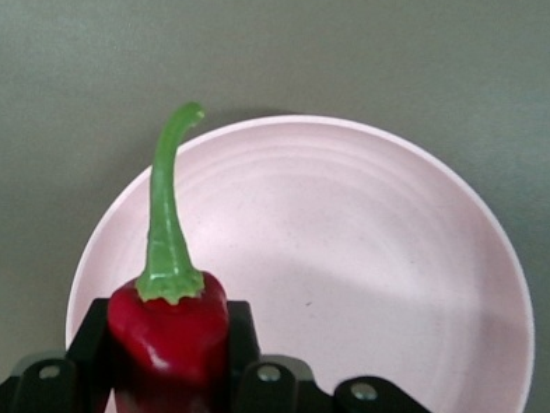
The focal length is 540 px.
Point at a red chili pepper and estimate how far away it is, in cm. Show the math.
Location: (167, 317)
Opposite edges: (116, 289), (223, 289)
Apparent span = 223 - 116 = 107 px
Physical span: about 2.7 cm
Distance = focal length * physical span / apparent span = 540 * 2.7 / 107 = 13.6 cm
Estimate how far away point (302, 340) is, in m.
0.253
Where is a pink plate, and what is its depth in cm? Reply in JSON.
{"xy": [372, 266], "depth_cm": 24.9}
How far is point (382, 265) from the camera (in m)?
0.248
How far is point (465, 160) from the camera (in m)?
0.248
